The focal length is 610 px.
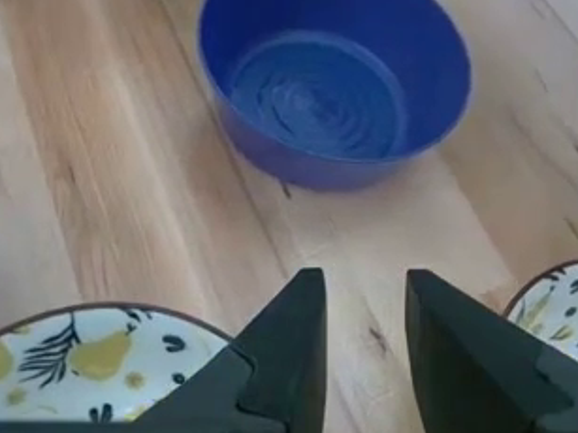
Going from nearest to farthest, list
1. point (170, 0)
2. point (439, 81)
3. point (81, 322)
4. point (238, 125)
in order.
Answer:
point (81, 322), point (238, 125), point (439, 81), point (170, 0)

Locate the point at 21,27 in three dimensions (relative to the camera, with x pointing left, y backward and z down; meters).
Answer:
(0.123, -0.280, -0.087)

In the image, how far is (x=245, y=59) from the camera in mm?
288

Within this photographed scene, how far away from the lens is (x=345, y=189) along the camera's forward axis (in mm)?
261

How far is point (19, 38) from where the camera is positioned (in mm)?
277

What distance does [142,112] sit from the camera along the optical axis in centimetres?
27.1

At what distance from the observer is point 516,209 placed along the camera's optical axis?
28.4 centimetres

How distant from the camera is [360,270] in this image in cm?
25.4

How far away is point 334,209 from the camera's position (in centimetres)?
26.6

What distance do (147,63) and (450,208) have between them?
15.6 cm

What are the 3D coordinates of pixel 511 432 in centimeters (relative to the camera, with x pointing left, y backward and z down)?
(-2.3, -6.4, 2.2)

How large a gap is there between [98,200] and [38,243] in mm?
28

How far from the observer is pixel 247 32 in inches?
11.16

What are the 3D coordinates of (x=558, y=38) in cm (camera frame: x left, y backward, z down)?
(-15.7, -34.5, -10.4)

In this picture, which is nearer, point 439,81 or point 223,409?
point 223,409

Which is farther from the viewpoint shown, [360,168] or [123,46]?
[123,46]

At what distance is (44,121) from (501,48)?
0.24 metres

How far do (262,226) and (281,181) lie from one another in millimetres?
24

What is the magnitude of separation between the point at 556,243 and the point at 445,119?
0.08 m

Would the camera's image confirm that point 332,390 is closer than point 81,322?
No

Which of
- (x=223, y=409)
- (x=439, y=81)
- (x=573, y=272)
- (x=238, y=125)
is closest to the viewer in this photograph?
(x=223, y=409)

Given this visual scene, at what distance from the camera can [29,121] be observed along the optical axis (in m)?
0.26

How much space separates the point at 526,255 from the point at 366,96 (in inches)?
4.13
